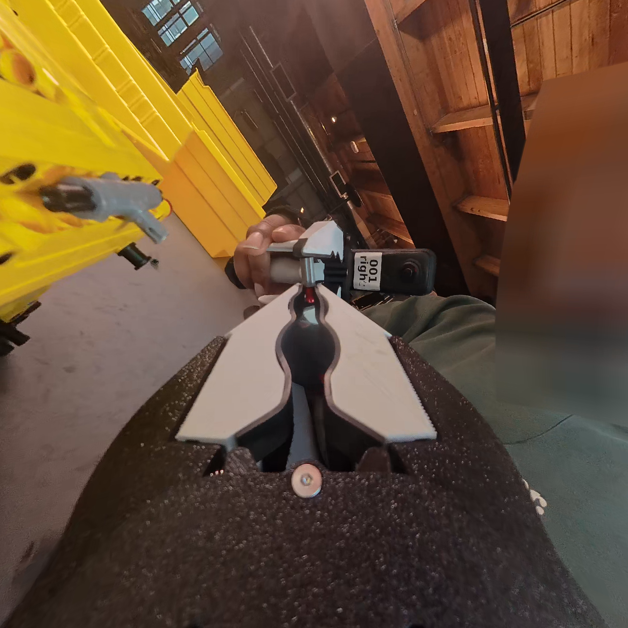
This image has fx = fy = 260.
What's the range from the camera to the spot at (38, 519)? 9 cm
Calculate the distance from the spot at (416, 335) to the spot at (241, 79). 552 cm
Please determine whether the spot at (241, 79) is closer to the camera than the spot at (434, 43). Return a boolean. false
